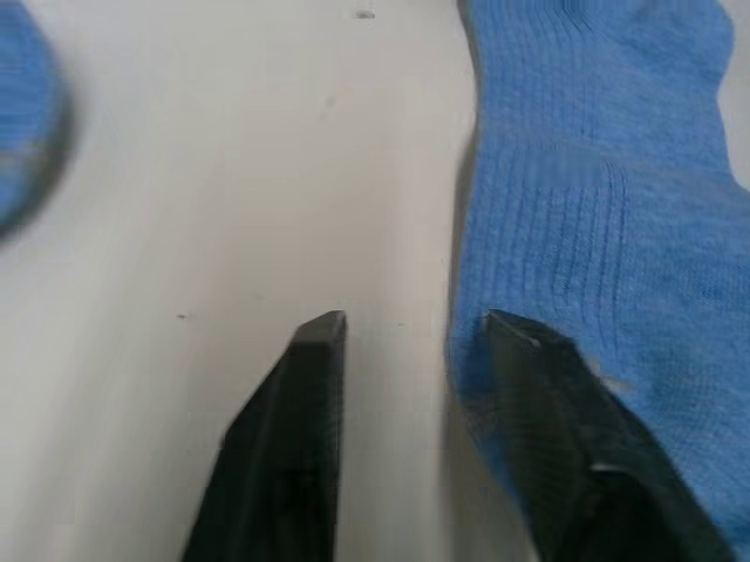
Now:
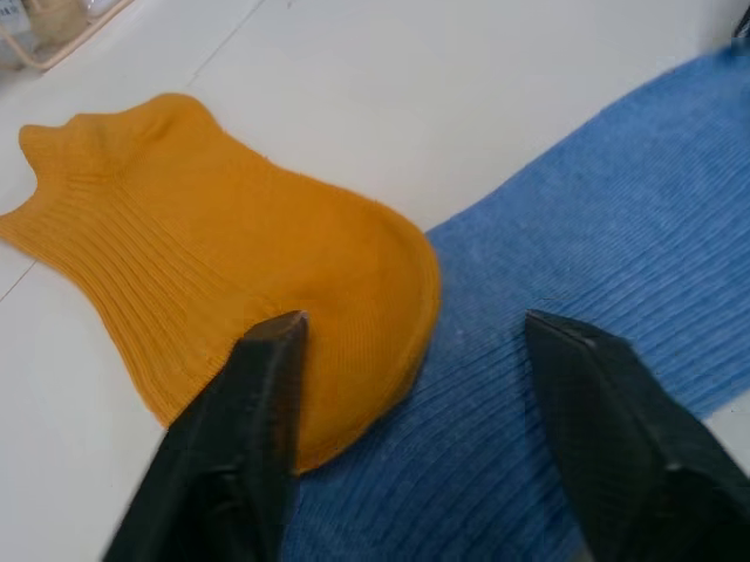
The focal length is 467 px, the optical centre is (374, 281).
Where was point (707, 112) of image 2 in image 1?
out of view
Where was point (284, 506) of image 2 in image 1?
on the gripper
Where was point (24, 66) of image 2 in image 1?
out of view
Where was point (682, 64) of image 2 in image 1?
out of view
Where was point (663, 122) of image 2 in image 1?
out of view
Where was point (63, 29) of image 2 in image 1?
out of view
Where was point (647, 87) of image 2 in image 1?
out of view
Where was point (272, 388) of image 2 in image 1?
on the gripper
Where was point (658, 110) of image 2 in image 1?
out of view
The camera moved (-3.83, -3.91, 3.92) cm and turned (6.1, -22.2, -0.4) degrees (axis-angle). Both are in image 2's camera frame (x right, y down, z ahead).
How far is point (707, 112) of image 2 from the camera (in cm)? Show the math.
Match in image 1: out of view, so can't triangulate
Depth by eye ≈ 12.1 cm
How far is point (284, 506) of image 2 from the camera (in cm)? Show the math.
Match in image 1: it moves with the camera, so can't triangulate
Depth by eye ≈ 6.8 cm
